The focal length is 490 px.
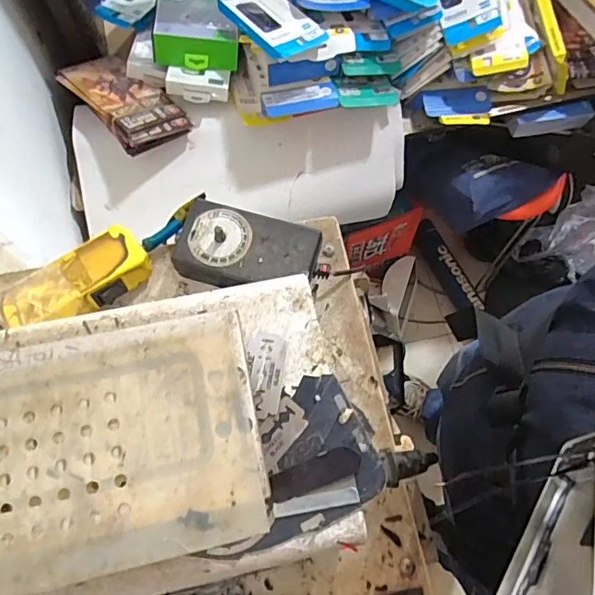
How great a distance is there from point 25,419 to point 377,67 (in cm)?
81.6

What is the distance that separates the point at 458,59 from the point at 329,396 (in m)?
0.808

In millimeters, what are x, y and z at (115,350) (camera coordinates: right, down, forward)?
(-72, 21, 193)

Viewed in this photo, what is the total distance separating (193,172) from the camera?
882mm

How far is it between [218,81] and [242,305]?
2.277 feet

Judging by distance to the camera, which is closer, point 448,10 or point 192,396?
point 192,396

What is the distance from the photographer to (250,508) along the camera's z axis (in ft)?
0.576

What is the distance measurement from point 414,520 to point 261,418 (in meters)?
0.133

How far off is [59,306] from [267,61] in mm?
632

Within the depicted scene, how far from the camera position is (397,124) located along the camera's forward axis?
897mm

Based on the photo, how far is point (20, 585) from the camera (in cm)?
16.6

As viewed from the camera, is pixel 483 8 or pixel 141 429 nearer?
pixel 141 429

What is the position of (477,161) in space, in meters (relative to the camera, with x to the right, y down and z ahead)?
(0.387, -0.292, 1.051)

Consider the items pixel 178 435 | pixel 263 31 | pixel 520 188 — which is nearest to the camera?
pixel 178 435

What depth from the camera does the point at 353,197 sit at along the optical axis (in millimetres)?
932

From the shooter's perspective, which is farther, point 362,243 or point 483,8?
point 362,243

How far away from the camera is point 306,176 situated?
0.891 m

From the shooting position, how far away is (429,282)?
1.450 meters

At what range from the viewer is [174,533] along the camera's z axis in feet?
0.565

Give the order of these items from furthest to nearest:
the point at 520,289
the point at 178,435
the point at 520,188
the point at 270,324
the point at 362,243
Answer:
the point at 520,289 → the point at 362,243 → the point at 520,188 → the point at 270,324 → the point at 178,435

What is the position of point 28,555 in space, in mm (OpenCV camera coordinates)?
(-93, 89, 169)

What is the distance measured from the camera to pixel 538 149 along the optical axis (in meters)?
1.040

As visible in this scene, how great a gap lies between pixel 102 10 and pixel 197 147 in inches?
12.72
